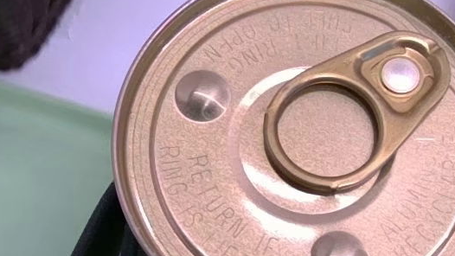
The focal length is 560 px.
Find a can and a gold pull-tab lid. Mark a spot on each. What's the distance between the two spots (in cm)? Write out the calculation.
Can: pixel (314, 147), depth ≈ 9.5 cm
Gold pull-tab lid: pixel (391, 71), depth ≈ 9.7 cm
Gap across the image ≈ 1.9 cm
Depth gap = 9.7 - 9.5 = 0.2 cm
Total distance = √(gap across the image² + depth gap²) = √(1.9² + 0.2²) = 1.9 cm
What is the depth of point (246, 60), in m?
0.103
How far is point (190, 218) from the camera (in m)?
0.094
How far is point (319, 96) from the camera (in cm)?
9.8
